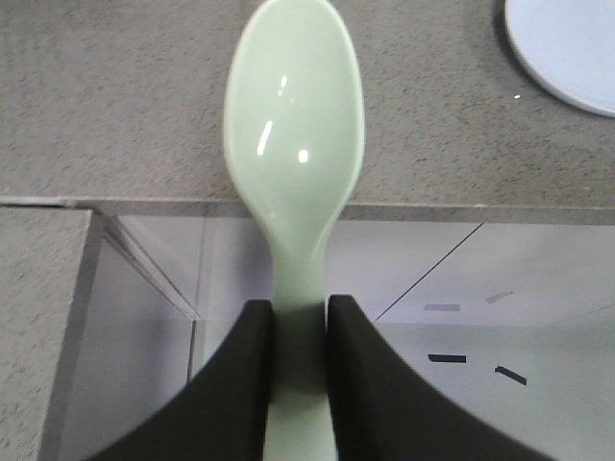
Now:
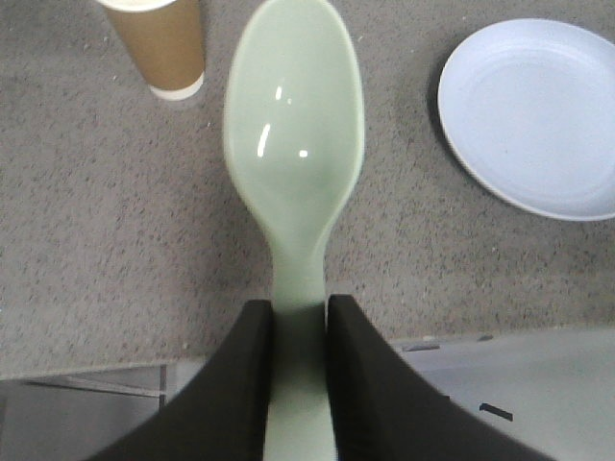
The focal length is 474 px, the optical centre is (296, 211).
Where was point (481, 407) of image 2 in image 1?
[497, 370]
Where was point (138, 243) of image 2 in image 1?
hidden
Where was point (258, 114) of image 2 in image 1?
moved
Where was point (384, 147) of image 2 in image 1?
[451, 47]
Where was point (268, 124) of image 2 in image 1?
moved
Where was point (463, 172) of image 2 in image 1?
[522, 74]
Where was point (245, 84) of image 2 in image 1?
moved
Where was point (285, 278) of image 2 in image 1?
moved
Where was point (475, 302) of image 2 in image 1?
[525, 179]
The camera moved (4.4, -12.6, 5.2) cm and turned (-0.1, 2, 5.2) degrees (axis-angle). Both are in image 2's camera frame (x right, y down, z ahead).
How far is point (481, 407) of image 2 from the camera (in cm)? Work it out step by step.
In image 1: (497, 370)
Lens distortion: small
Without the rotation = (497, 370) rotated by (0.1, -2, -5.2) degrees = (491, 349)
Parallax in y = 349 − 407 = -58 px
Pixels from centre = 349 − 211 = 138 px
Depth = (focal length × move down − pixels from centre × move ahead) ÷ parallax = (474 × (-12.6) − 138 × 5.2) ÷ (-58) = (-5972.4 − 717.6) ÷ (-58) = -6690 ÷ (-58) = 115.3 cm
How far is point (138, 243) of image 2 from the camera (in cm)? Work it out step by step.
In image 1: hidden, so can't triangulate
Depth ≈ 41.3 cm
